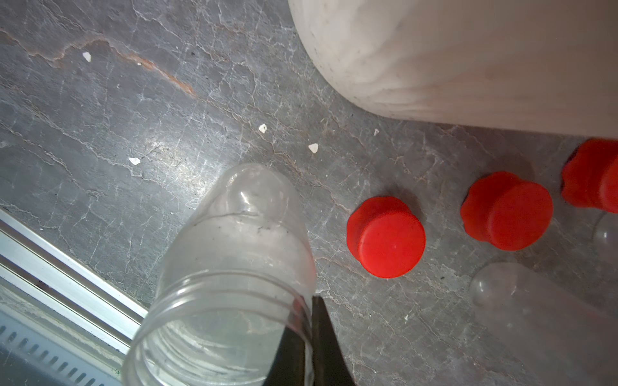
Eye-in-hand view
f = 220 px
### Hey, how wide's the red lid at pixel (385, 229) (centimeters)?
7.2

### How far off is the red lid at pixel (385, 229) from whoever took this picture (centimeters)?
19.4

